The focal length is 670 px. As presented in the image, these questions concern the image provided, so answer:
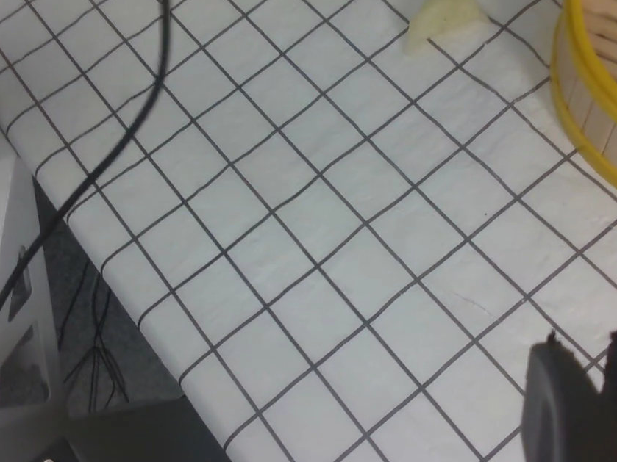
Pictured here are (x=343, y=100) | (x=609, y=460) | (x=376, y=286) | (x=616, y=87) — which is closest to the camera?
(x=609, y=460)

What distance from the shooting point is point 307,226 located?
0.422 metres

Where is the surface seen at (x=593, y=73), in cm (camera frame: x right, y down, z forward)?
(15.3, -8.5, 35.6)

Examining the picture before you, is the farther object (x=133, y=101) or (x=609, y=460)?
(x=133, y=101)

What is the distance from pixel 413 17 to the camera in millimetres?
450

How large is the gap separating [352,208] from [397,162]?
0.043 metres

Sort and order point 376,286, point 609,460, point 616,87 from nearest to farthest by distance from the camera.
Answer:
point 609,460
point 616,87
point 376,286

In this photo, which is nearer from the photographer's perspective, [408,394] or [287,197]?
[408,394]

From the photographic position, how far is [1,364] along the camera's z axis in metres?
0.530

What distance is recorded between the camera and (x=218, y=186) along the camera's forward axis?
44.7 centimetres

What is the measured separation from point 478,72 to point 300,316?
202 mm

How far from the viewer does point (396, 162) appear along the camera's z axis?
428mm

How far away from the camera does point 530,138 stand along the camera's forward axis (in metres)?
0.416

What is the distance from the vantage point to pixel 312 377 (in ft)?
1.254

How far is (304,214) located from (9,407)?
12.30 inches

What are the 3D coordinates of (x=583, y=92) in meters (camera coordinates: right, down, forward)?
(0.155, -0.078, 0.373)

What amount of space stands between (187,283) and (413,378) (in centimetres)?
15.3

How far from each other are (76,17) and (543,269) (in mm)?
404

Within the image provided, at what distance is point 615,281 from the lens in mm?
371

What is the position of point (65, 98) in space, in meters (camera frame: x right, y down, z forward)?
(-0.181, -0.100, 0.506)

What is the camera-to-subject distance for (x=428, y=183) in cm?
41.8

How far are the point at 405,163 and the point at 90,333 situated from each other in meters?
1.015

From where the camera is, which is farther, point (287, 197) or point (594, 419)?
point (287, 197)
